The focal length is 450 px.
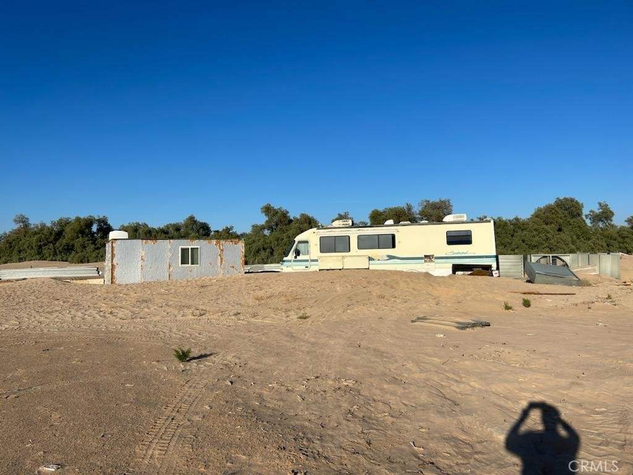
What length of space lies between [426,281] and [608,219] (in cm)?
6627

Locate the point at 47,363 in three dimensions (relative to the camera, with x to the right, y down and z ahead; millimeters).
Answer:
(-4018, 1887, 6707)

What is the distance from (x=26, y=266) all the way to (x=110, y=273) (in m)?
22.5

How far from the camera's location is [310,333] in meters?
9.59

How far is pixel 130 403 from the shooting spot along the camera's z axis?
5.03 metres

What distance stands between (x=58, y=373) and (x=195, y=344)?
2658 millimetres

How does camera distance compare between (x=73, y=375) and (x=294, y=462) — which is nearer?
(x=294, y=462)

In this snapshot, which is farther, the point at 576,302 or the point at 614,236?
the point at 614,236

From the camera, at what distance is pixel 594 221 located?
230ft

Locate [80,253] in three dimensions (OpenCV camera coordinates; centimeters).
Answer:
(-2412, 161, 4584)

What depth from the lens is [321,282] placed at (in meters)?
16.5

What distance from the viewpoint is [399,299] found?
46.0ft

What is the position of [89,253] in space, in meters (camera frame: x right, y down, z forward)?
(-22.83, 1.58, 45.16)

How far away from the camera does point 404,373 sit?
251 inches

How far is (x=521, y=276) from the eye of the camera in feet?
74.4

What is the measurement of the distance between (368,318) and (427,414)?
6.46m

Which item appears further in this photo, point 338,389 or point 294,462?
point 338,389

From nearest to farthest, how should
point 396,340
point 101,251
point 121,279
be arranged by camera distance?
1. point 396,340
2. point 121,279
3. point 101,251

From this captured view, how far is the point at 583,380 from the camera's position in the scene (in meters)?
5.81

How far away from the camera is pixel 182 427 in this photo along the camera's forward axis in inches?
174

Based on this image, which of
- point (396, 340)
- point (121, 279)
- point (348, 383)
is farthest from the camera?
point (121, 279)

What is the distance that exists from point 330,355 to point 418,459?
3.63 m

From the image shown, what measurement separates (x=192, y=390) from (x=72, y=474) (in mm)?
2125
